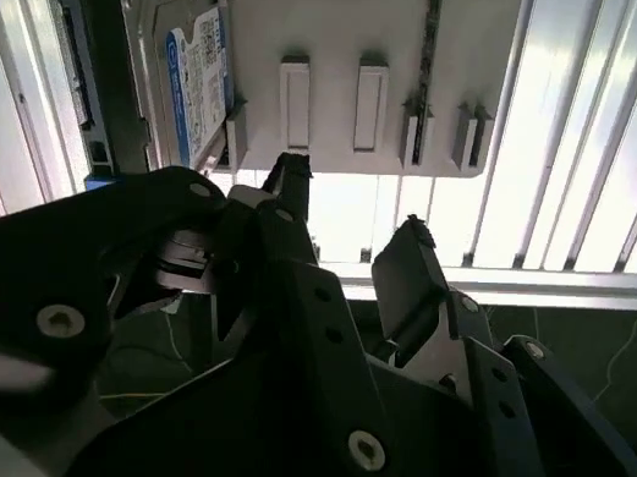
Question: Give me the depth of the spot at pixel (x=56, y=234). (in cm) A rough figure will do.
Answer: 8 cm

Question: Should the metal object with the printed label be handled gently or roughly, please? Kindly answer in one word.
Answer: Gently

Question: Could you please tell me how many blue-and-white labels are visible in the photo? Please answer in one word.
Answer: One

Question: Checking: how far is the grey plastic fixture tray at pixel (x=346, y=10) from the spot at pixel (x=193, y=71) in cm? A rough figure will do.
Answer: 11 cm

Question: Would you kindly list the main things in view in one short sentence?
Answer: A black gripper, a grey plastic fixture, a metal object with a blue-and-white label, a ridged metallic surface and some thin wires are in view.

